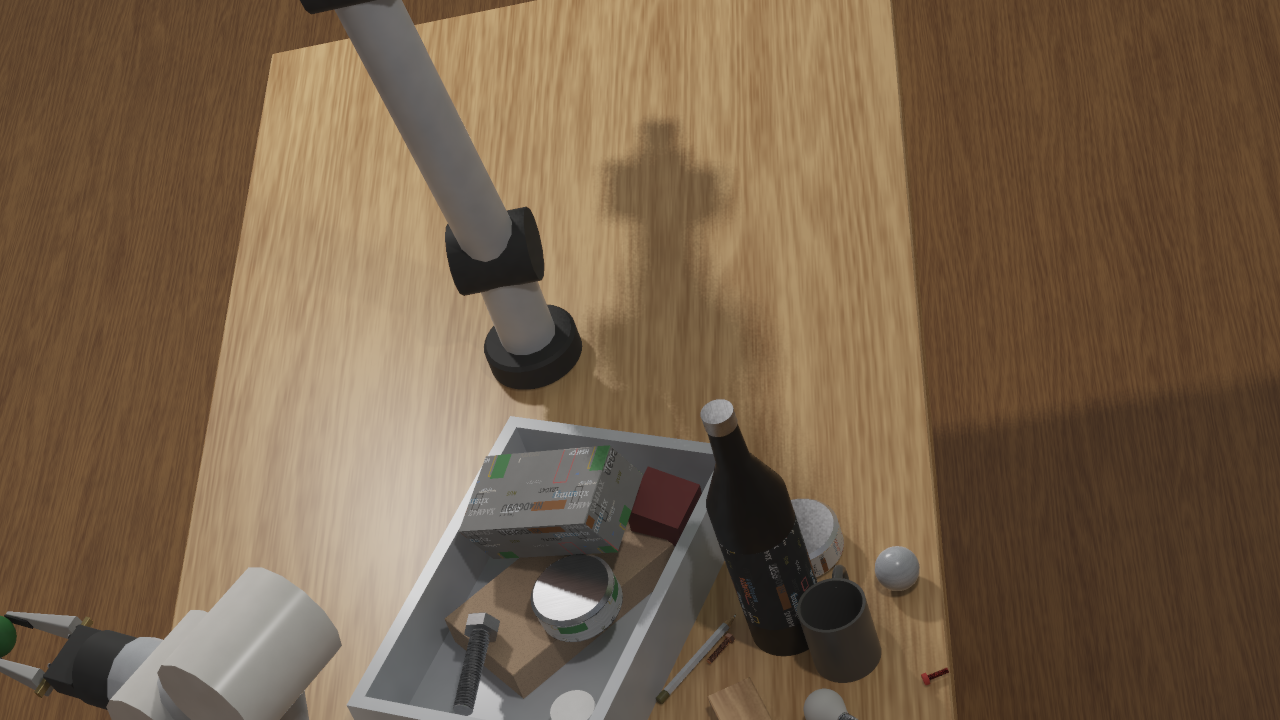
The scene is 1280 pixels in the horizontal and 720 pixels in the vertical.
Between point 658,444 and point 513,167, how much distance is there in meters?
0.609

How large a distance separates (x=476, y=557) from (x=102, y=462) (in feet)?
5.213

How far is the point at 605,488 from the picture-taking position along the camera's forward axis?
2635 mm

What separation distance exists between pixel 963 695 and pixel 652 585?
35.28 inches

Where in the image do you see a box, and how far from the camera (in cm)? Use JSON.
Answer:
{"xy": [551, 503], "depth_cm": 265.1}

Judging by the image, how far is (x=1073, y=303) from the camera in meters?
3.930

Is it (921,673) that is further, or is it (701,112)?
(701,112)

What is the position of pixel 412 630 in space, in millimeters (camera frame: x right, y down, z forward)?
(-222, 264, 2683)

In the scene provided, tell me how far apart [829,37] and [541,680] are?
976 mm

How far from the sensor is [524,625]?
2.675 m

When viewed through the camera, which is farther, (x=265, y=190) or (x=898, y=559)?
(x=265, y=190)

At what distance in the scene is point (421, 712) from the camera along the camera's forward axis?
2584 millimetres

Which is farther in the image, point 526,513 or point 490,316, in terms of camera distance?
point 490,316

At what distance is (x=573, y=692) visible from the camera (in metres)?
2.608

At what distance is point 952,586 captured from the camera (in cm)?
361.7

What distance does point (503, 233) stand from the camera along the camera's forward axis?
111.81 inches

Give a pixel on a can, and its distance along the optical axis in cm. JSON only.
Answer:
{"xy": [576, 597], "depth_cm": 263.2}

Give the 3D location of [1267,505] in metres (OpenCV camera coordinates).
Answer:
(0.816, 0.189, 3.578)

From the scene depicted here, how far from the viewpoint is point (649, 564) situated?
269.3 centimetres
